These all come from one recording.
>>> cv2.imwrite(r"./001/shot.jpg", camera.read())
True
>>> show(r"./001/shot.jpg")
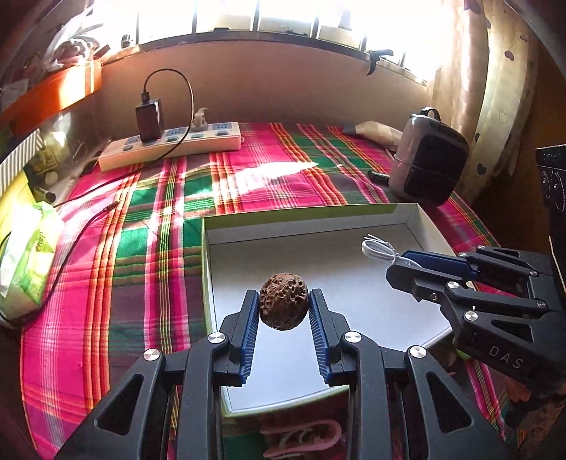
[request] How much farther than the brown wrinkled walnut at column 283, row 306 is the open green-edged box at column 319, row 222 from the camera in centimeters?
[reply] 10.4 cm.
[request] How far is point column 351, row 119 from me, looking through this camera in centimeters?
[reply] 51.7 cm.
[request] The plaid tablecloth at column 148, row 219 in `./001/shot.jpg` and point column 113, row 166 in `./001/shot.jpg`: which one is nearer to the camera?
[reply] The plaid tablecloth at column 148, row 219 in `./001/shot.jpg`.
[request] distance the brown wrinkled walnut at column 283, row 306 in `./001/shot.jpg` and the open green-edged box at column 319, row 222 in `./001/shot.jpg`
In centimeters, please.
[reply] 12.0 cm.
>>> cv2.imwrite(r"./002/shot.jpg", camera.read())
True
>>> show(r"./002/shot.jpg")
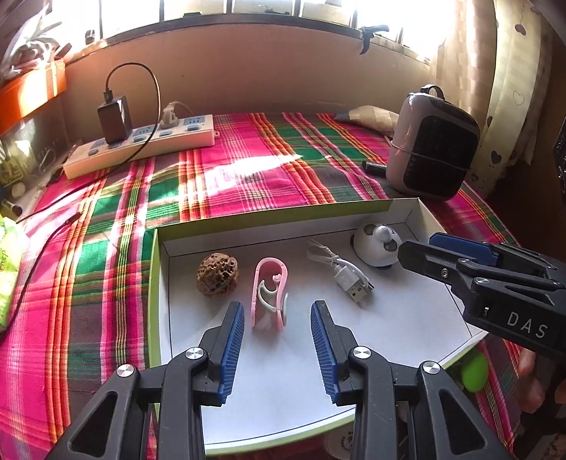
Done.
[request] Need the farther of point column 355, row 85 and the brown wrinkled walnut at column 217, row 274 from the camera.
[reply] Point column 355, row 85.
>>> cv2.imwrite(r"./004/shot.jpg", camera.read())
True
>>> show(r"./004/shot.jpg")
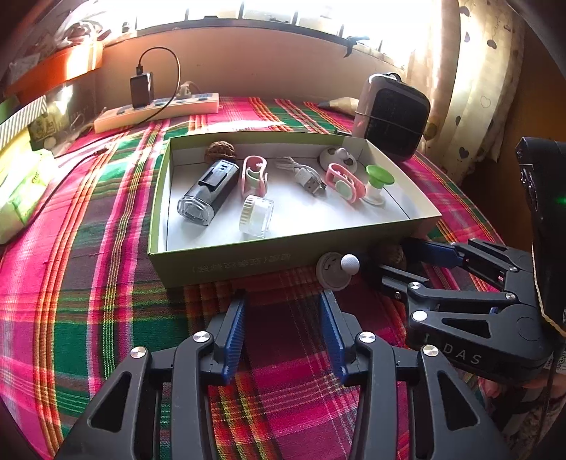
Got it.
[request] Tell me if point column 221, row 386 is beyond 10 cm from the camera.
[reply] No.
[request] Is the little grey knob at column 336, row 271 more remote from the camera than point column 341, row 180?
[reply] No.
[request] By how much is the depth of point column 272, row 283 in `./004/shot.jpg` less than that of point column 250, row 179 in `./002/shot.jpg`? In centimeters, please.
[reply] 11.8 cm.
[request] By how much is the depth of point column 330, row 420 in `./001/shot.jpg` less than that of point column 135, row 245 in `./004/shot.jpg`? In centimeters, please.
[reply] 3.9 cm.
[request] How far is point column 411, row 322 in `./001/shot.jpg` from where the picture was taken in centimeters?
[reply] 16.5 cm.
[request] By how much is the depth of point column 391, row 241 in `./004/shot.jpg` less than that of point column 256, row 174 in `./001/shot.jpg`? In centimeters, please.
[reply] 11.4 cm.
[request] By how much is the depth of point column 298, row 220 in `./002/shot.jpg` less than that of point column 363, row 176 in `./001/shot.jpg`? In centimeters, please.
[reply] 13.2 cm.
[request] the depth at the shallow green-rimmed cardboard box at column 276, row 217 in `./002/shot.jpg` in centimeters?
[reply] 17.9 cm.
